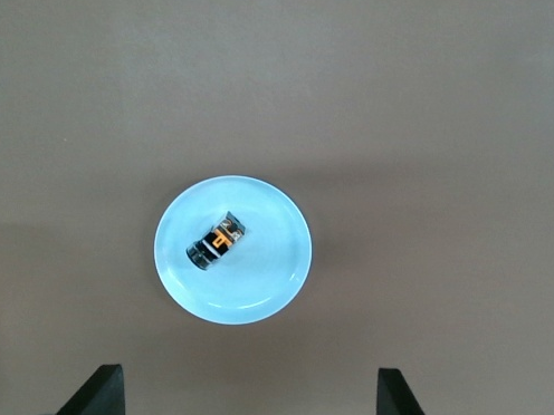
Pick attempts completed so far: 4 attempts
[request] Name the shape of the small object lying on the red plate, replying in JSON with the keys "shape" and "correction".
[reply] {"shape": "roughly cylindrical", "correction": "The plate is light blue, not red."}
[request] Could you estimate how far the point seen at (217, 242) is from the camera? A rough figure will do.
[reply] Estimated at 49 centimeters.
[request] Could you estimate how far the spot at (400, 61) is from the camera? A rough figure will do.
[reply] It's 49 centimeters away.
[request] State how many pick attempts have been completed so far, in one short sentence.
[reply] So far, 4 attempts have been completed.
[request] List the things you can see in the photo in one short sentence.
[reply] There is a light blue plate, a small black and orange object on it, a plain grey-brown surface and two dark gripper fingers.
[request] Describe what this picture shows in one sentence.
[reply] Seen from above, a small dark object with orange and white markings rests on a round light blue plate on a plain grey-brown surface, with two dark gripper fingers at the bottom edge.
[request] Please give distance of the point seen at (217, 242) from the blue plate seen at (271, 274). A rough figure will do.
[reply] Straight line: 9 centimeters.
